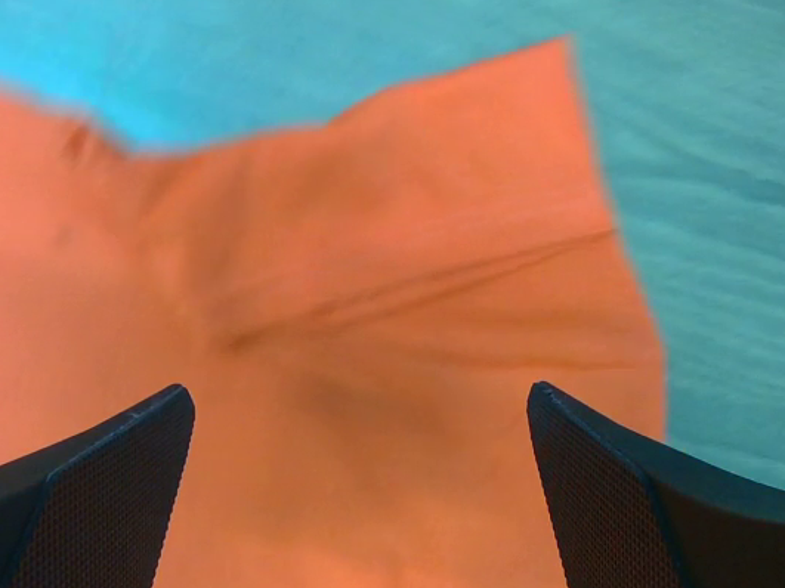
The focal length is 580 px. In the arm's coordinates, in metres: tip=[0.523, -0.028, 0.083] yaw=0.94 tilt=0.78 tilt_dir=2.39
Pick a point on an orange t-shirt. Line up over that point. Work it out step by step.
Orange t-shirt: at (361, 284)
Spot straight below the gripper: (343, 357)
Gap right in the image: about 0.007 m
Gap up in the image: about 0.028 m
Image right, in the arm's axes = (cos(yaw), sin(yaw)) = (cos(0.94), sin(0.94)) = (0.590, 0.808)
Image up, in the arm's axes = (-sin(yaw), cos(yaw)) = (-0.808, 0.590)
Move = gap right * image right + gap up * image up = 0.007 * (0.590, 0.808) + 0.028 * (-0.808, 0.590) = (-0.018, 0.022) m
New position = tip + move = (0.523, -0.028) + (-0.018, 0.022) = (0.505, -0.006) m
Distance to move = sqrt((-0.018)^2 + 0.022^2) = 0.028 m
Lined up before moving (within 0.02 m)? 0.028 >= 0.02, so no
